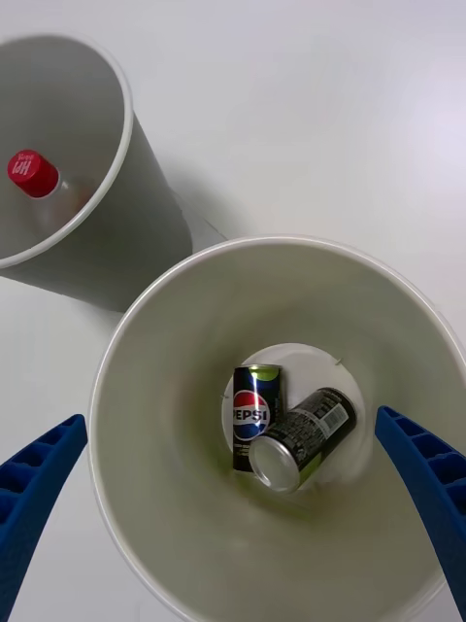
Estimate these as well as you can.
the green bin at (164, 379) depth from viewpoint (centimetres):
29
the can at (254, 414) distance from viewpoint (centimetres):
35
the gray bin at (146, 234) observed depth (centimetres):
34
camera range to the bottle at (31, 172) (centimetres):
29
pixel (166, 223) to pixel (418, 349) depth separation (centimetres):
15
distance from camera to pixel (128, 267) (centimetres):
35
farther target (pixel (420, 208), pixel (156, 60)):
pixel (156, 60)
